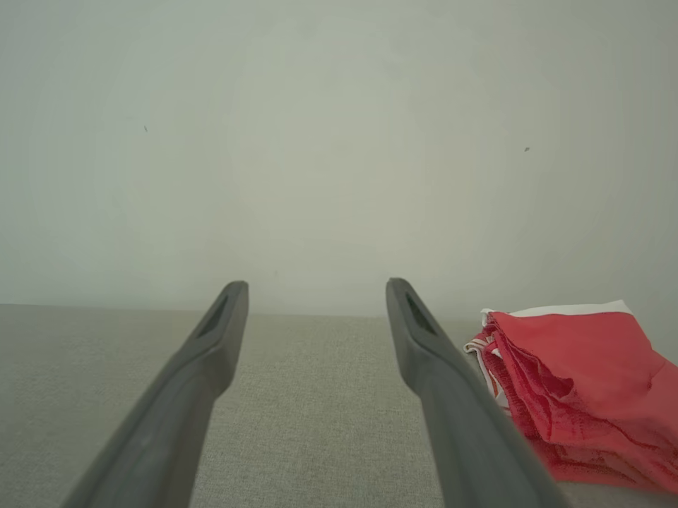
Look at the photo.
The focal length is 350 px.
(1) depth from camera for the surface at (318,375)
[1] 16.3 cm [2] 33.5 cm
Solution: [2] 33.5 cm
(2) What's the depth of the garment at (592,387) in this frame?
[1] 22.6 cm [2] 13.5 cm
Solution: [1] 22.6 cm
(3) What's the camera depth reading for the surface at (662,142)?
[1] 98.8 cm [2] 48.4 cm
Solution: [2] 48.4 cm
(4) Tell me how far into the scene the surface at (406,61) sits, measured from the camera.
[1] 389.1 cm [2] 194.6 cm [3] 48.7 cm [4] 97.3 cm
Solution: [3] 48.7 cm
(5) What's the distance from my viewpoint to the surface at (274,272)?
[1] 35.3 cm [2] 60.0 cm
Solution: [2] 60.0 cm
(6) Check whether the distance from the camera to the surface at (462,248) is below 30 cm.
[1] No [2] Yes
Solution: [1] No
(7) Can you tell how far the surface at (200,75) is from the camera?
[1] 27.1 cm [2] 51.6 cm
Solution: [2] 51.6 cm
(8) Checking: how far is the surface at (180,143) from my camera right now?
[1] 54.7 cm [2] 108.9 cm [3] 27.5 cm
Solution: [1] 54.7 cm
